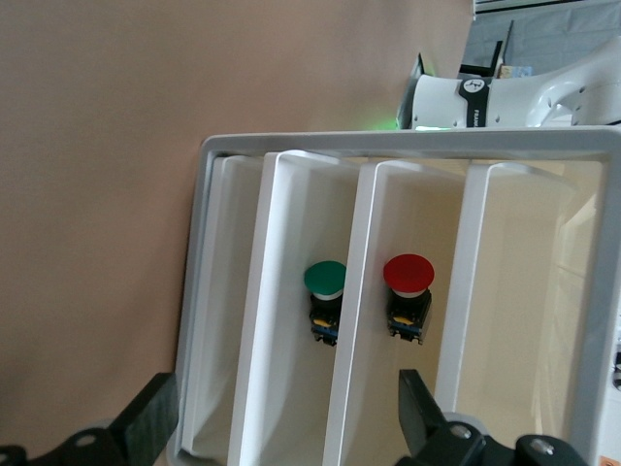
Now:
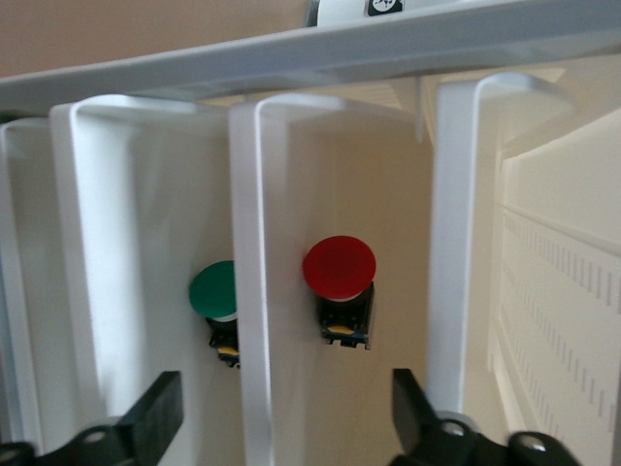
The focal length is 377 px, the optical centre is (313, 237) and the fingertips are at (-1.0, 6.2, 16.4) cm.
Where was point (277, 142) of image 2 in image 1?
[382, 187]
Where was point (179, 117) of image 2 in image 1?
[327, 166]
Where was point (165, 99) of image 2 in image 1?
[324, 155]
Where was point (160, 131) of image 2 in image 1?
[311, 171]
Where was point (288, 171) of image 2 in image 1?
[384, 205]
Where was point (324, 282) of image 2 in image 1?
[397, 281]
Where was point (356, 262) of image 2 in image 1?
[420, 273]
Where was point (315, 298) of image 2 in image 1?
[388, 295]
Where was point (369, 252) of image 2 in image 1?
[430, 268]
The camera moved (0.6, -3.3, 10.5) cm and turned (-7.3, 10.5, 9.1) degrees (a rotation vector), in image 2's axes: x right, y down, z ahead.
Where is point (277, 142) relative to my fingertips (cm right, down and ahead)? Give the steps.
In image 1: (382, 187)
Lens distortion: small
Without the rotation = (382, 187) rotated by (7.3, -10.5, -9.1) degrees = (301, 133)
Shift in x = 301 - 277 = 24 px
Pixels from centre = 301 - 313 = -12 px
Depth = (focal length * move right - pixels from centre * move ahead) / shift = (377 * 0.6 - (-12) * 10.5) / 24 = (226.2 - (-126)) / 24 = 352.2 / 24 = 14.7 cm
Right of the camera = (x - centre x) * depth / focal length = (277 - 313) * 14.7 / 377 = -1.4 cm
Down from the camera = (y - centre y) * depth / focal length = (142 - 237) * 14.7 / 377 = -3.7 cm
From the fingertips = (right, down, depth) - fingertips = (-1.4, -3.7, 14.7) - (-1.0, 6.2, 16.4) = (-0.4, -9.9, -1.7) cm
Would closing now pinch that exact spot? no
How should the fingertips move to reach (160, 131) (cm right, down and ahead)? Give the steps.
In image 1: (311, 171)
Lens distortion: small
Without the rotation = (311, 171) rotated by (7.3, -10.5, -9.1) degrees = (225, 125)
Shift in x = 225 - 160 = 65 px
Pixels from centre = 225 - 313 = -88 px
Depth = (focal length * move right - pixels from centre * move ahead) / shift = (377 * 0.6 - (-88) * 10.5) / 65 = (226.2 - (-924)) / 65 = 1150.2 / 65 = 17.7 cm
Right of the camera = (x - centre x) * depth / focal length = (160 - 313) * 17.7 / 377 = -7.2 cm
Down from the camera = (y - centre y) * depth / focal length = (131 - 237) * 17.7 / 377 = -5.0 cm
From the fingertips = (right, down, depth) - fingertips = (-7.2, -5.0, 17.7) - (-1.0, 6.2, 16.4) = (-6.2, -11.2, 1.3) cm
Would closing now pinch that exact spot? no
